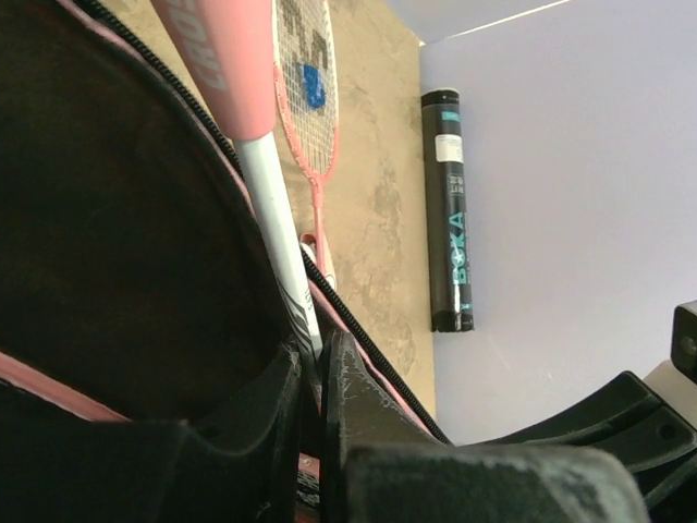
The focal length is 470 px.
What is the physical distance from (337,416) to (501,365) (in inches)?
28.28

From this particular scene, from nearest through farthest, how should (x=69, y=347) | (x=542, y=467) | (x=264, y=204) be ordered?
(x=542, y=467), (x=264, y=204), (x=69, y=347)

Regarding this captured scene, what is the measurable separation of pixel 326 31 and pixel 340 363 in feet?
1.556

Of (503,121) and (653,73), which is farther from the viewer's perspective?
(503,121)

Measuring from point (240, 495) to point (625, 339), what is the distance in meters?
0.732

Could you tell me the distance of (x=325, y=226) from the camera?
1.671 ft

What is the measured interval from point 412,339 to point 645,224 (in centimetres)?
36.7

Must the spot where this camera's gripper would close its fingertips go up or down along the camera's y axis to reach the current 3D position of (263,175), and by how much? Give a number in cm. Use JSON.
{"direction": "up", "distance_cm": 4.5}

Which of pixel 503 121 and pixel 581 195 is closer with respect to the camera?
pixel 581 195

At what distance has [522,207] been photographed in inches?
29.22

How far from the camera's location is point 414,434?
79mm

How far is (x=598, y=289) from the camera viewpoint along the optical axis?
0.681 m

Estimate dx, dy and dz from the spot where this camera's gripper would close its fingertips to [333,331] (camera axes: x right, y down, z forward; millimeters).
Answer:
(3, -5, -8)

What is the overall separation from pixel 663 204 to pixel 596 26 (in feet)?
0.944

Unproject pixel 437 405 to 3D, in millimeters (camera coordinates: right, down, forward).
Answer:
(151, 246, 792)

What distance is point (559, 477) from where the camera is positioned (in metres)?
0.032

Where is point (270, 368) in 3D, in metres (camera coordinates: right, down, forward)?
(-0.019, 0.026, 0.114)

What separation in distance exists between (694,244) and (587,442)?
0.535 metres

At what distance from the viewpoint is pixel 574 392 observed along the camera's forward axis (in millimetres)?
689

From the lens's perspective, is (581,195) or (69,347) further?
(581,195)

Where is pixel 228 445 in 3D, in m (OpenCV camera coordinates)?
(-0.018, 0.027, 0.069)

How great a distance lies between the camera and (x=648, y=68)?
26.16 inches

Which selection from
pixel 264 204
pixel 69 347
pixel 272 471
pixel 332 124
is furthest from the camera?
pixel 332 124

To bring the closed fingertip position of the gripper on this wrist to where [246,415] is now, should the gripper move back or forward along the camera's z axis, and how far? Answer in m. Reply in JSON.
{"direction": "back", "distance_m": 0.063}

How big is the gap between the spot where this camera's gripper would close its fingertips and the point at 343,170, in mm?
425

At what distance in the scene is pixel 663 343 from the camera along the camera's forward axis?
0.635 meters

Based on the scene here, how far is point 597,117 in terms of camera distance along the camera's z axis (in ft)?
2.279
